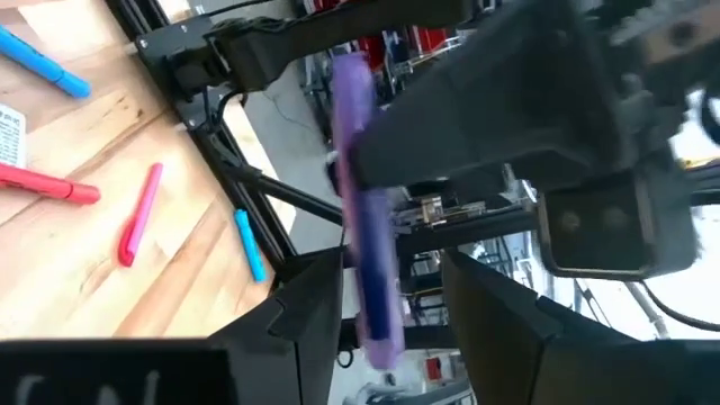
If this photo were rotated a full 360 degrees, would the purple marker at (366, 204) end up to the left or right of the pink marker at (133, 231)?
right

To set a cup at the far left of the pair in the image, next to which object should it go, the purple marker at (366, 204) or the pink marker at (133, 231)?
the pink marker

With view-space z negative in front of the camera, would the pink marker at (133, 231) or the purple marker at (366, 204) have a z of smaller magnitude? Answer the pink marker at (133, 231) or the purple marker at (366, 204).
the purple marker

